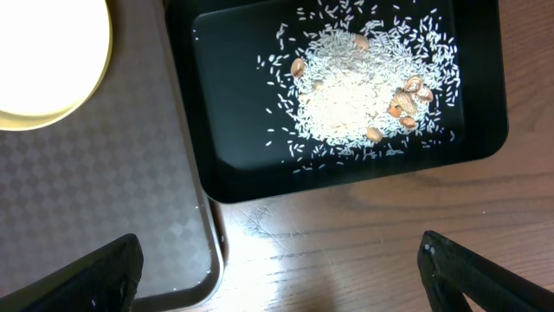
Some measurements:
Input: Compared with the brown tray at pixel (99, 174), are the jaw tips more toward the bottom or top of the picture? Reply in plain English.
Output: The jaw tips are closer to the bottom edge than the brown tray at pixel (99, 174).
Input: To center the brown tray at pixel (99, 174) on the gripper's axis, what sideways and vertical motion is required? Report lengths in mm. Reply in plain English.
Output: The in-plane displacement from the gripper axis to the brown tray at pixel (99, 174) amounts to 180mm left and 66mm down.
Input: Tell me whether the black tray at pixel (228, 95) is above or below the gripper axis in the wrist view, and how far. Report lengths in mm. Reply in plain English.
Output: On the wrist cam picture, the black tray at pixel (228, 95) is away from where the fingers aim, vertically, by 9mm up.
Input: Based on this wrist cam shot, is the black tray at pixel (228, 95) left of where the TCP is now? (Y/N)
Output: Y
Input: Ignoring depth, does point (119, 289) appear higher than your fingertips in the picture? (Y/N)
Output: N.
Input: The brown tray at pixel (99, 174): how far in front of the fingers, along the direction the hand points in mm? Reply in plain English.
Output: Along where the gripper points, the separation between its tips and the brown tray at pixel (99, 174) is 178mm.
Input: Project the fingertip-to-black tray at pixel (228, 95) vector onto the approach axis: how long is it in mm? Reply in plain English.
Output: The axial distance from the jaws to the black tray at pixel (228, 95) is 201mm.
